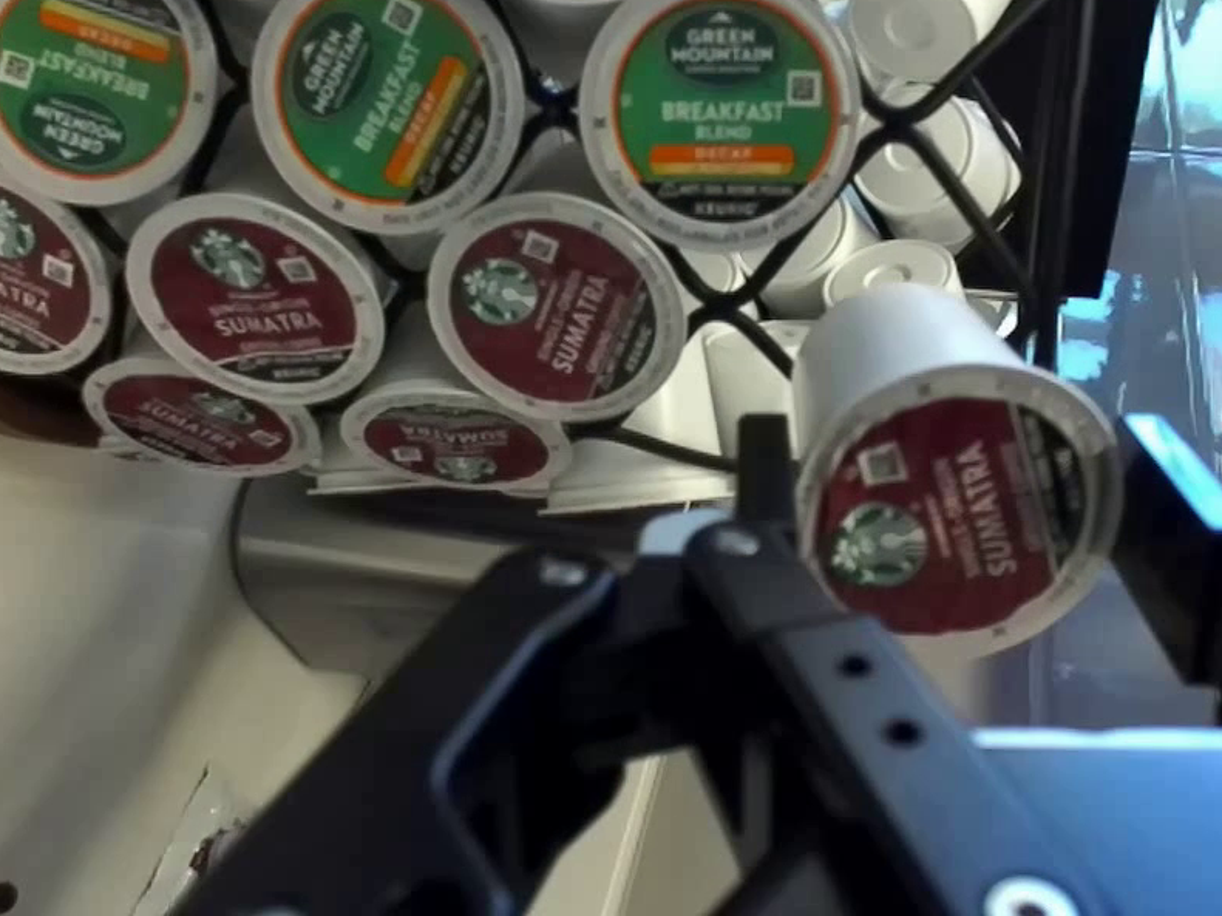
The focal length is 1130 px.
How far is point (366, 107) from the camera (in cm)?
21.0
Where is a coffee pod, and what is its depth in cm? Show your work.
Pixel: (961, 488)
Edge pixels: (796, 367), (1081, 593)
Apparent span = sqrt((1081 - 796)^2 + (593 - 367)^2) = 364 px
Physical span: about 5.5 cm
Distance = focal length * physical span / apparent span = 1130 * 5.5 / 364 = 17.1 cm
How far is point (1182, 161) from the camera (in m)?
1.02
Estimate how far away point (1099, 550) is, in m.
0.17
